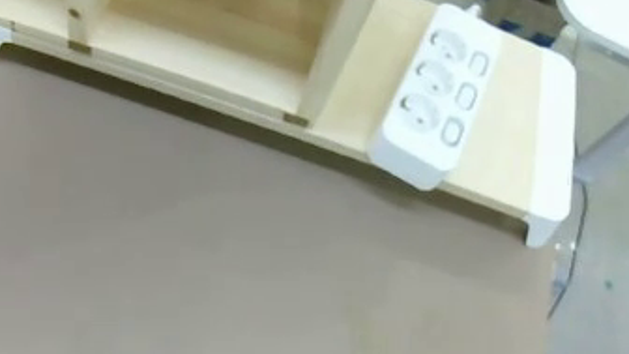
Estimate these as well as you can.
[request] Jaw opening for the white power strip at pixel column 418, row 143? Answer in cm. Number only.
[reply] 6.9
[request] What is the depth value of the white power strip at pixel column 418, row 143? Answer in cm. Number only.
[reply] 53.1
